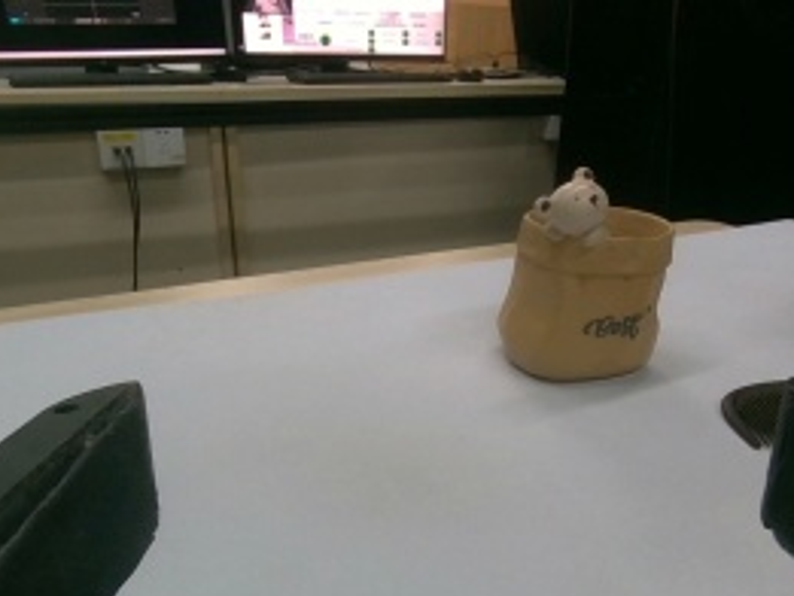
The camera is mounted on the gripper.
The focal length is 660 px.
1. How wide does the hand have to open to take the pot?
about 7.4 cm
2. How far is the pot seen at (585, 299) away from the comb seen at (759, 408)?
about 10.0 cm
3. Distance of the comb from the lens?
about 32.2 cm
